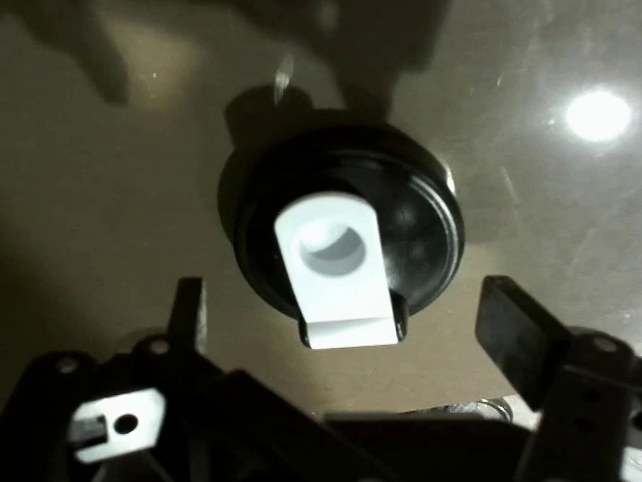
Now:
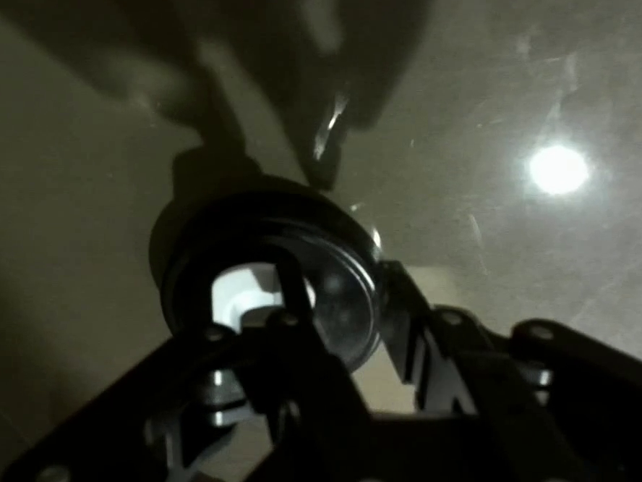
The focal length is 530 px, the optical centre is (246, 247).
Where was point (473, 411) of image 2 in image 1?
on the gripper
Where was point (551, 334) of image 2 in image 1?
on the gripper
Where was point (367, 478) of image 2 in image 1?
on the gripper
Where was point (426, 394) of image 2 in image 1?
on the gripper
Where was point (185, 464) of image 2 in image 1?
on the gripper
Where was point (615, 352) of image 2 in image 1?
on the gripper
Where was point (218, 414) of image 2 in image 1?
on the gripper
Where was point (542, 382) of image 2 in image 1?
on the gripper
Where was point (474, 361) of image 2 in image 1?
on the gripper
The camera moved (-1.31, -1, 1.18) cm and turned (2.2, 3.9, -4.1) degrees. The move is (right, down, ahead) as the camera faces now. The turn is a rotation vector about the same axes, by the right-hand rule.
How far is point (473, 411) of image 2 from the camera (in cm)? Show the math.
In image 1: it moves with the camera, so can't triangulate
Depth by eye ~ 9.3 cm
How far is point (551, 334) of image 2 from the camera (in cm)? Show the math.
In image 1: it moves with the camera, so can't triangulate
Depth by eye ~ 11.9 cm
